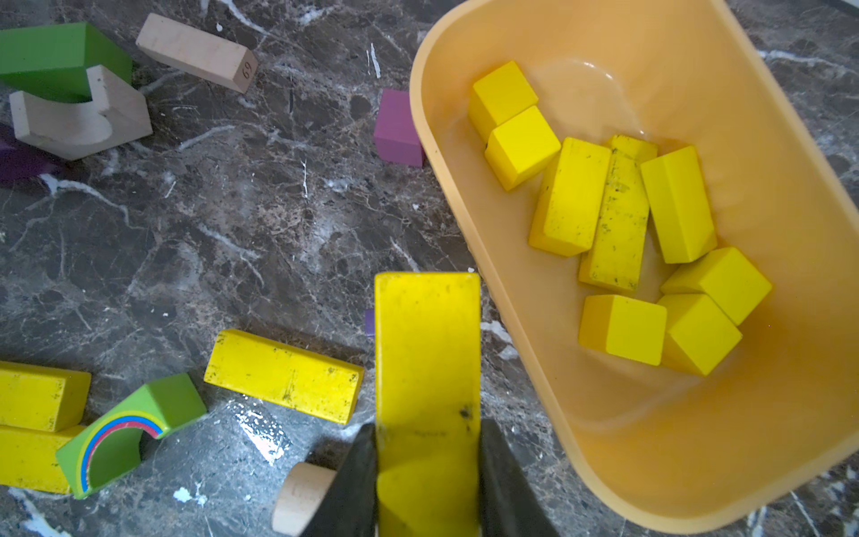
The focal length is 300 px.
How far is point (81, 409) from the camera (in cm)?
19.0
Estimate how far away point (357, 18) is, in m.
0.223
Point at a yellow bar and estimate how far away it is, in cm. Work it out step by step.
Position in the image: (427, 306)
Opposite edges: (376, 404), (479, 404)
Span in pixels = 479 - 376 = 103 px
Physical span: about 2.8 cm
Depth = focal length * physical span / span in pixels = 300 * 2.8 / 103 = 8.2 cm
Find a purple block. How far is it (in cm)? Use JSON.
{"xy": [398, 146], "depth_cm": 18.6}
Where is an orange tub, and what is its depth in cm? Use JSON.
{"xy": [684, 448], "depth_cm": 15.6}
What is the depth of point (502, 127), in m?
0.176
